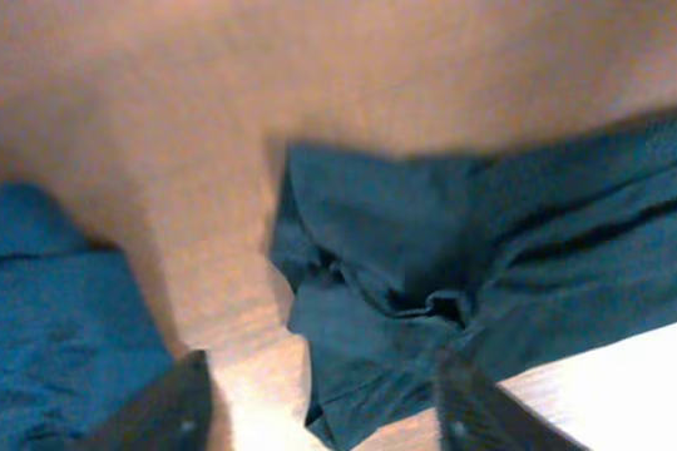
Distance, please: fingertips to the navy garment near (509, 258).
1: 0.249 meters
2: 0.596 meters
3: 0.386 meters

1

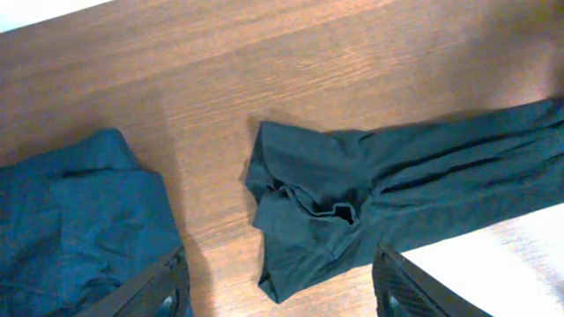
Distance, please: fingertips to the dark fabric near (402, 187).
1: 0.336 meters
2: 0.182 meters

1

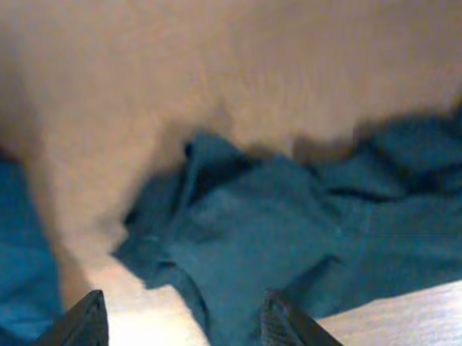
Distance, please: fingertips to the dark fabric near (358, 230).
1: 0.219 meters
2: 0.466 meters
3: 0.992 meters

1

